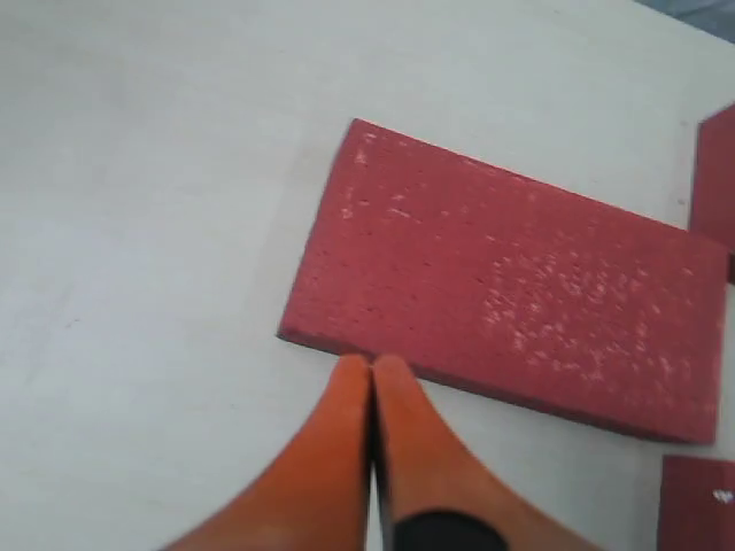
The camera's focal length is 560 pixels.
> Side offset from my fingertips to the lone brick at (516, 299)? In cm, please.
The side offset from the fingertips to the lone brick at (516, 299) works out to 7.9 centimetres to the right.
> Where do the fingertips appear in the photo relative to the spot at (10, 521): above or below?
In the photo, the fingertips are above the spot at (10, 521).
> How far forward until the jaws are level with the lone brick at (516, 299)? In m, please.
Looking down the gripper's axis, the fingertips are behind the lone brick at (516, 299) by 0.173 metres.
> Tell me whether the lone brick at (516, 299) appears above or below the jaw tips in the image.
The lone brick at (516, 299) appears above the jaw tips in the image.
